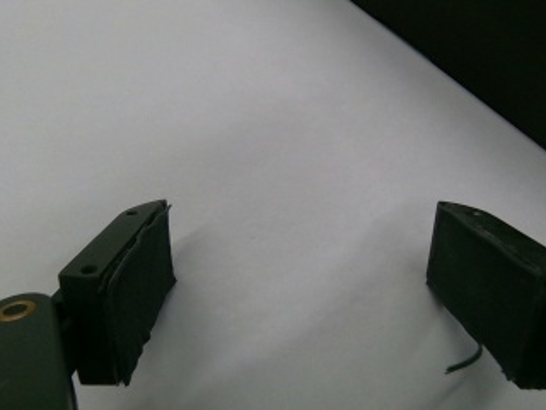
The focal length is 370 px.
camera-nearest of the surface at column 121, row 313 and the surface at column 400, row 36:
The surface at column 121, row 313.
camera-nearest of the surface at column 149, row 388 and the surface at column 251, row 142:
The surface at column 149, row 388.
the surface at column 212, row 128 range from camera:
0.131 m.
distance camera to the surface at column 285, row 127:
0.132 m.
